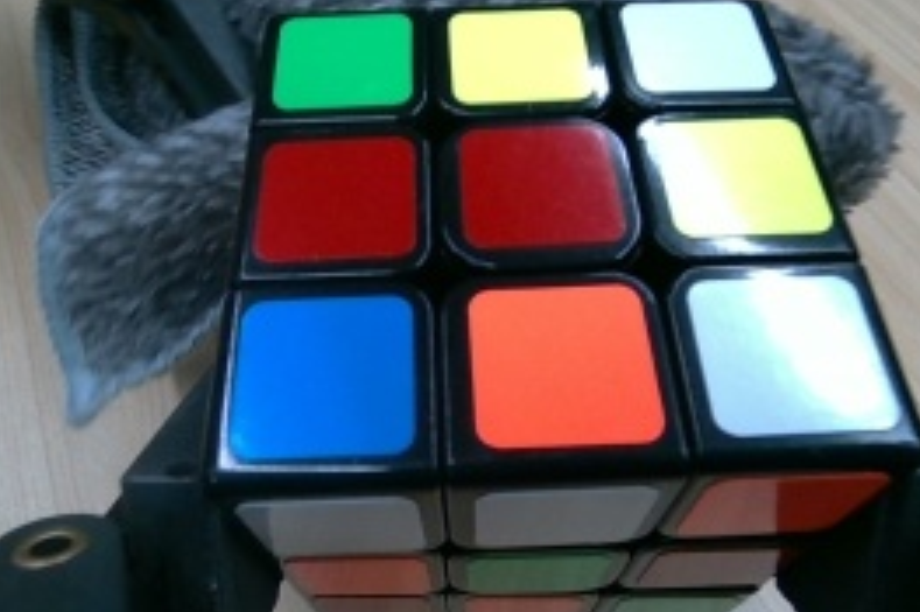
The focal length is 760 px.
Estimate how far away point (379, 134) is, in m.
0.079
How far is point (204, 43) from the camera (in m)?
0.163
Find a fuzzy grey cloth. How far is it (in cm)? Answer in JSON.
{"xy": [141, 166], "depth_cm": 13.3}
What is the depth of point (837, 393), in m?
0.065
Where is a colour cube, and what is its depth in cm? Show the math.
Position in the image: (561, 396)
Edge pixels: (225, 323), (876, 305)
Apparent size = sqrt((876 - 225)**2 + (323 - 305)**2) = 651 px
Physical size ~ 5.9 cm
Distance from the camera = focal length * physical size / apparent size = 760 * 5.9 / 651 = 6.9 cm
